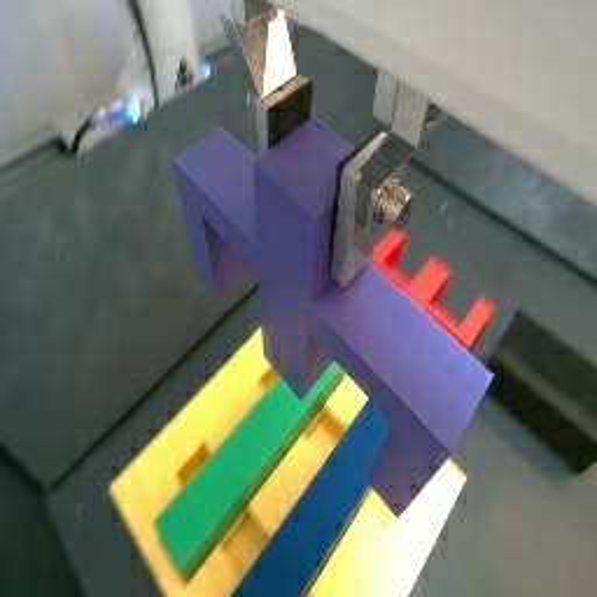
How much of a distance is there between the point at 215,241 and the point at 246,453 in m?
0.164

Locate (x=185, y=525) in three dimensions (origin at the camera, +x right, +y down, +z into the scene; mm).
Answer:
(-84, 134, 287)

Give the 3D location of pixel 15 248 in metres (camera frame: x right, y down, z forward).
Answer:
(-0.271, -0.039, 0.354)

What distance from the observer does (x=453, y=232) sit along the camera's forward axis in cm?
56.4

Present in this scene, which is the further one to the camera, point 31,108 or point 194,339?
point 31,108

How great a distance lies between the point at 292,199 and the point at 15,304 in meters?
0.355

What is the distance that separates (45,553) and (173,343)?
7.55 inches

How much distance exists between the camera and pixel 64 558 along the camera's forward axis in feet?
1.108

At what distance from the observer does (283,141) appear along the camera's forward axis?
0.455ft

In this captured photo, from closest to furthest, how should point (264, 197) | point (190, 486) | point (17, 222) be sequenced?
1. point (264, 197)
2. point (190, 486)
3. point (17, 222)

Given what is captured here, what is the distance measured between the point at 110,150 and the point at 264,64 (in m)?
0.337

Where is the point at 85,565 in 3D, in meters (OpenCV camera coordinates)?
(-0.196, 0.189, 0.344)

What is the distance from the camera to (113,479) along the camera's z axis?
0.383m

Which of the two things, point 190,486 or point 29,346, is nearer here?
point 190,486

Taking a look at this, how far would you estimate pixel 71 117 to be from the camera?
67.9 cm

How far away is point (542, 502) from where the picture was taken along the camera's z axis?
37.2cm

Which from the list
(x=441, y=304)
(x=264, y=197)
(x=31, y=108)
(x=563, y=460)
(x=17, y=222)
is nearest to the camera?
(x=264, y=197)

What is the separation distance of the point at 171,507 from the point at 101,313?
190 millimetres

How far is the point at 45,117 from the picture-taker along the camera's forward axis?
2.278 ft

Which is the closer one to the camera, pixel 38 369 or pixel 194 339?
pixel 38 369

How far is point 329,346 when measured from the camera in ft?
0.489

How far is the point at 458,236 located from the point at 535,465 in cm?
26.8

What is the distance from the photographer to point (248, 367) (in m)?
0.386
